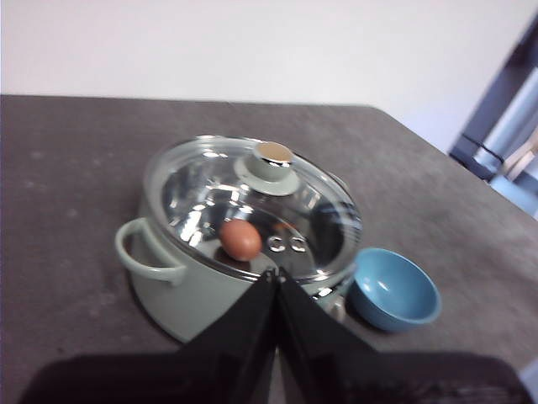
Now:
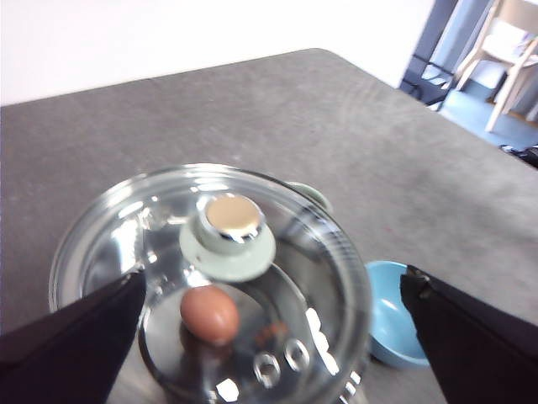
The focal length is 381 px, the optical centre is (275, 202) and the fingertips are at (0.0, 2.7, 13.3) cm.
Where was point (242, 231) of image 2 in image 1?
[278, 161]
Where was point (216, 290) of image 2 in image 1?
[247, 223]
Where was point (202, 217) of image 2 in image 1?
[253, 150]
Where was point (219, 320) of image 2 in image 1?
[247, 242]
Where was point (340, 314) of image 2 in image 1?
[337, 250]
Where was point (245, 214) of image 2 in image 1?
[283, 154]
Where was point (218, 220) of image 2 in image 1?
[264, 153]
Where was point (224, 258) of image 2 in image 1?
[261, 180]
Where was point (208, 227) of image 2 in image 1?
[256, 155]
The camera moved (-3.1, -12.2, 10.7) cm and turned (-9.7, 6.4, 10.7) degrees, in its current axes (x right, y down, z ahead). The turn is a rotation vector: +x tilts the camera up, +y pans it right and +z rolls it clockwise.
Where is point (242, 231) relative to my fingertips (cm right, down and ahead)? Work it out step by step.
Same point in image 1: (278, 161)
Lens distortion: small
Without the rotation = (278, 161) rotated by (9.7, -6.4, -10.7) degrees = (221, 98)
Disparity in y = 98 - 231 = -133 px
Pixels from centre = 98 - 202 = -104 px
Depth = (focal length * move down - pixels from centre * move ahead) / disparity = (381 * (-12.2) - (-104) * 10.7) / (-133) = (-4648.2 - (-1112.8)) / (-133) = -3535.4 / (-133) = 26.6 cm
Right of the camera = (x - centre x) * depth / focal length = (242 - 275) * 26.6 / 381 = -2.3 cm
Down from the camera = (y - centre y) * depth / focal length = (231 - 202) * 26.6 / 381 = 2.0 cm
Offset = (right, down, depth) - fingertips = (-2.3, 2.0, 26.6) - (0.0, 2.7, 13.3) = (-2.3, -0.7, 13.3) cm
Would closing now pinch that exact spot? no
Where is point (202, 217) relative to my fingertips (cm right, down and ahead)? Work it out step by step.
Same point in image 1: (253, 150)
Lens distortion: small
Without the rotation = (253, 150) rotated by (9.7, -6.4, -10.7) degrees = (192, 91)
Disparity in y = 91 - 217 = -126 px
Pixels from centre = 91 - 202 = -111 px
Depth = (focal length * move down - pixels from centre * move ahead) / disparity = (381 * (-12.2) - (-111) * 10.7) / (-126) = (-4648.2 - (-1187.7)) / (-126) = -3460.5 / (-126) = 27.5 cm
Right of the camera = (x - centre x) * depth / focal length = (202 - 275) * 27.5 / 381 = -5.3 cm
Down from the camera = (y - centre y) * depth / focal length = (217 - 202) * 27.5 / 381 = 1.1 cm
Offset = (right, down, depth) - fingertips = (-5.3, 1.1, 27.5) - (0.0, 2.7, 13.3) = (-5.3, -1.6, 14.2) cm
Would closing now pinch that exact spot? no
